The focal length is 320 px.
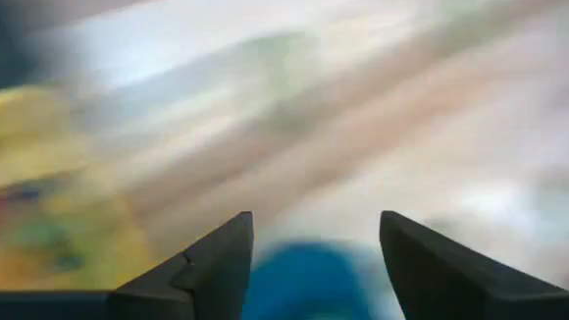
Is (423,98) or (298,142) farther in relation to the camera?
(423,98)

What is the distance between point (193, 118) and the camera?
0.727 ft

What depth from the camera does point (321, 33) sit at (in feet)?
0.84

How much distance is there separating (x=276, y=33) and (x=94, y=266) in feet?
0.67

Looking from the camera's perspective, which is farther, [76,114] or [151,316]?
[76,114]

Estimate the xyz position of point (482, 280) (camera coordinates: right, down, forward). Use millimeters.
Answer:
(38, 23, 60)

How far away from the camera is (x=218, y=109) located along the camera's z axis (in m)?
0.23

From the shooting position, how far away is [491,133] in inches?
12.94

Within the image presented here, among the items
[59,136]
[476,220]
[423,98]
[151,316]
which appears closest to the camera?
[151,316]

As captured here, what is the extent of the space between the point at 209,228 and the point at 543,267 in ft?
1.31

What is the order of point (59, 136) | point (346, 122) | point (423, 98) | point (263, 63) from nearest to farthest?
1. point (59, 136)
2. point (263, 63)
3. point (346, 122)
4. point (423, 98)

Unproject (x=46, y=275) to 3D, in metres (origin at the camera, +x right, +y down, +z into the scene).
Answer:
(-0.145, 0.070, 0.193)

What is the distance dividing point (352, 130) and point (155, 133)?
0.503 feet

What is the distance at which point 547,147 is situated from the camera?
14.30 inches

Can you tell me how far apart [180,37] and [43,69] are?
0.269 feet

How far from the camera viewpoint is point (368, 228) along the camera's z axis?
0.28m

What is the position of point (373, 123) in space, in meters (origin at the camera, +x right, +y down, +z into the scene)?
(0.077, -0.032, 0.275)

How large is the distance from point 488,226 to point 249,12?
0.32m

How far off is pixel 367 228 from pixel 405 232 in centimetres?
19.8

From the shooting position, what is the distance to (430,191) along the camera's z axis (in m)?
0.30

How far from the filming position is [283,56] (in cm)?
24.4

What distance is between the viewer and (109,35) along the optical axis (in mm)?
202

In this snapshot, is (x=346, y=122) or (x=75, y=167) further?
(x=346, y=122)
